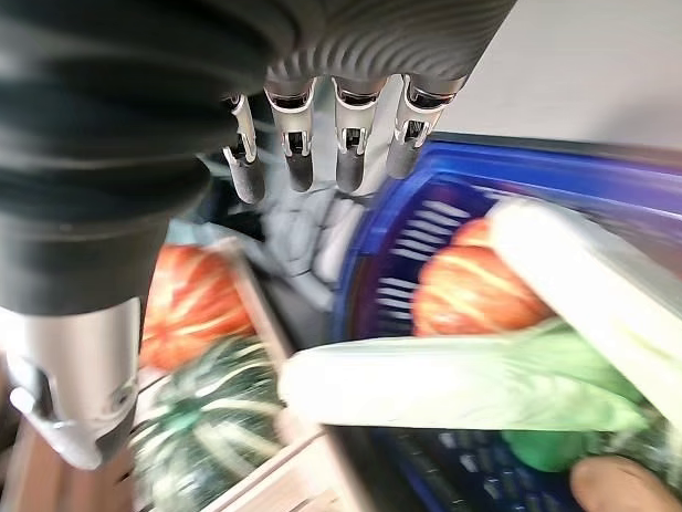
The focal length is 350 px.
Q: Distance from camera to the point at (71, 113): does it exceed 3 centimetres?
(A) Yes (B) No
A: A
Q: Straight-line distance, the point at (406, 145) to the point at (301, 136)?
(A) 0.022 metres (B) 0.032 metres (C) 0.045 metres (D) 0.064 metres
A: C
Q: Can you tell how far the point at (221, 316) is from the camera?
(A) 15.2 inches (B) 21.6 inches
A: B
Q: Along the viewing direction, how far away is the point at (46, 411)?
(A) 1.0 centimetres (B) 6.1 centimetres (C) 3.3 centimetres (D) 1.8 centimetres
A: B
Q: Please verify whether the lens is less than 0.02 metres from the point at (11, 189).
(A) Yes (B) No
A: B
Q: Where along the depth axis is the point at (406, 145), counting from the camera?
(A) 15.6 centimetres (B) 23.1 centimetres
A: A
